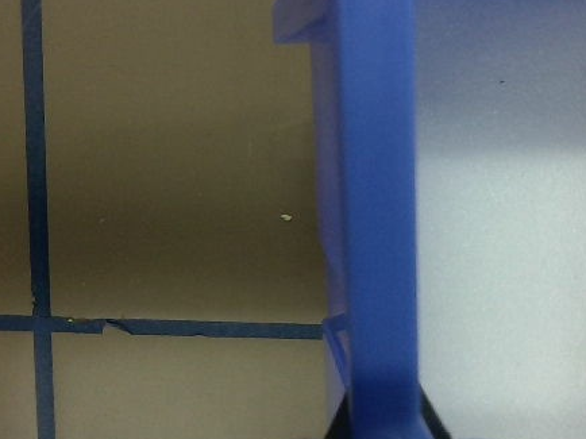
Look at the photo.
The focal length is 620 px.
How far does the camera sit from the point at x=493, y=92? 20.7 centimeters
How far does the camera sit from the point at x=187, y=218? 36.8 centimeters
How far does the camera sit from the point at x=189, y=407? 40.0 centimeters
How far does the camera sit from the point at x=251, y=35? 34.1 centimeters
How far does the camera sit from the point at x=478, y=420? 23.6 centimeters
